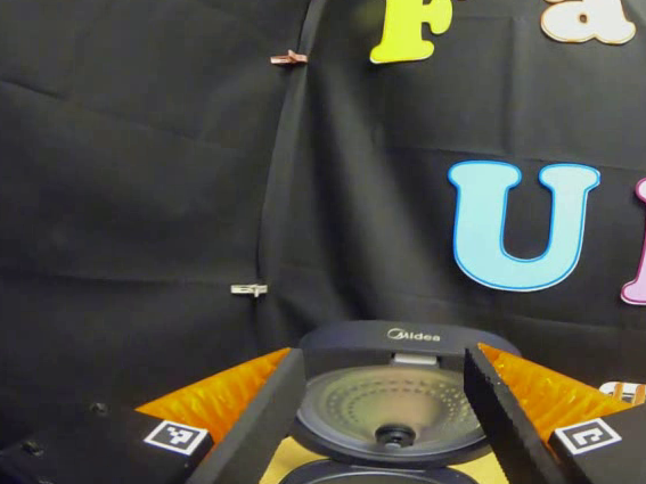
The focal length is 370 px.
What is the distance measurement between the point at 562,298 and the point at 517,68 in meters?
0.607

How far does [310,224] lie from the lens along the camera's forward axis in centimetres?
101.0

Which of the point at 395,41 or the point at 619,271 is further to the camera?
the point at 395,41

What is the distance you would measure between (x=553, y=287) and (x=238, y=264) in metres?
0.793

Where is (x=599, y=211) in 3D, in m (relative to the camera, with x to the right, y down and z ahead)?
(0.547, -0.046, 0.572)

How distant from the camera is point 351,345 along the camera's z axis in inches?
9.83

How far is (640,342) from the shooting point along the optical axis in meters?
0.510

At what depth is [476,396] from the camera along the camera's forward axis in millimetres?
124

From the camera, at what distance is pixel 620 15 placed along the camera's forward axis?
460mm

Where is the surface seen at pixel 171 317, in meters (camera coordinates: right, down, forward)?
(-0.382, 0.224, 0.844)

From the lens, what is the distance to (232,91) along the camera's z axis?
0.925 m

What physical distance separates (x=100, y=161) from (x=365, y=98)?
0.716 m

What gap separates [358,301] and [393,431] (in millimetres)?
599

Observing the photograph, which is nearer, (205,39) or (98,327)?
(98,327)

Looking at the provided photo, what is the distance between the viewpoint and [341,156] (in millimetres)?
938

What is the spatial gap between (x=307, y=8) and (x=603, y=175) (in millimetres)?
1177

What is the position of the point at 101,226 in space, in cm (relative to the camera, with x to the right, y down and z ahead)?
(-49.1, -1.5, 69.8)

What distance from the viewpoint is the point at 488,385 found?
11.2 cm

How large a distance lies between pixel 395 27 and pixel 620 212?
2.728 ft

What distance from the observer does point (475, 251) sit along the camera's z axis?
2.421 ft

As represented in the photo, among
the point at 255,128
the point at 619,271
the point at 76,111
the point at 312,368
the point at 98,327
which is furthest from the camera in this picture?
the point at 255,128

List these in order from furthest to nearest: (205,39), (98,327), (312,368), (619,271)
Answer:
(205,39) → (98,327) → (619,271) → (312,368)
